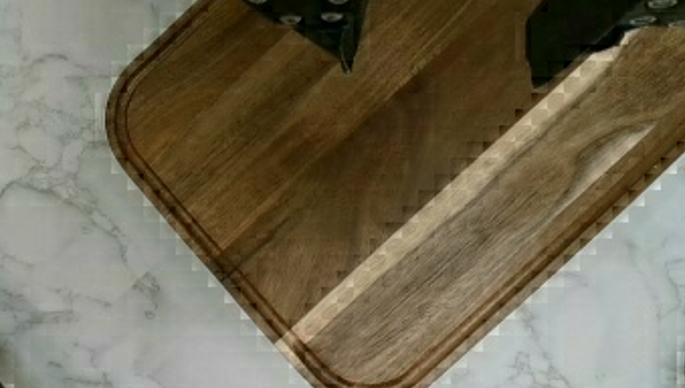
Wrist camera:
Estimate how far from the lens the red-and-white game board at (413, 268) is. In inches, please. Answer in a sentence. I don't see a red-and-white game board.
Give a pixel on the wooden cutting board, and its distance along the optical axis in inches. (390, 199), 17.3 inches
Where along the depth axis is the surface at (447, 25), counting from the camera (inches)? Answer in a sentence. The camera sees the surface at (447, 25) at a depth of 17.8 inches.
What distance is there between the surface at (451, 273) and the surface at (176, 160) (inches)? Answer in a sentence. The surface at (451, 273) and the surface at (176, 160) are 8.4 inches apart.
